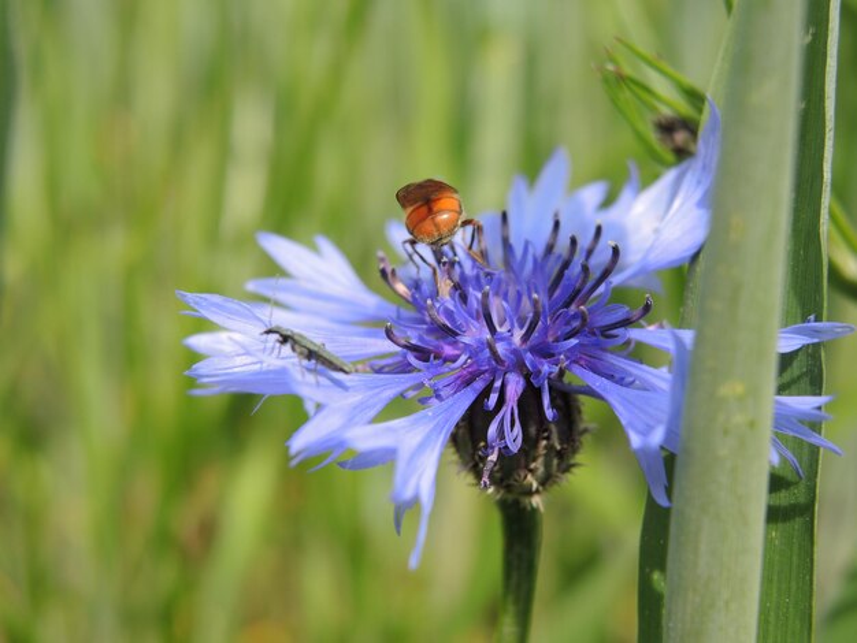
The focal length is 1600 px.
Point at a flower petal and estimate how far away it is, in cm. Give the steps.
Position in the image: (412, 453)
Edge pixels: (410, 565), (482, 378)
Size in pixels = √((482 - 410)² + (565 - 378)²) = 200 px
Real size ≈ 1.2 cm
Depth = focal length · real size / size in pixels = 1600 · 1.2 / 200 = 9.6 cm
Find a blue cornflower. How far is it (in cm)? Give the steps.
Position in the image: (486, 335)
Edge pixels: (201, 390), (842, 330)
Size in pixels = √((842 - 201)² + (390 - 330)²) = 644 px
Real size ≈ 4.6 cm
Depth = focal length · real size / size in pixels = 1600 · 4.6 / 644 = 11.4 cm
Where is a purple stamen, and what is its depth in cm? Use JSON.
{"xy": [601, 275], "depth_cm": 11.8}
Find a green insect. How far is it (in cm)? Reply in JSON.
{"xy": [308, 349], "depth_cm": 10.5}
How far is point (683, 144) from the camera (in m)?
0.118
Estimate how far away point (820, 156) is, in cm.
9.7
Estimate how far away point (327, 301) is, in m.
0.127
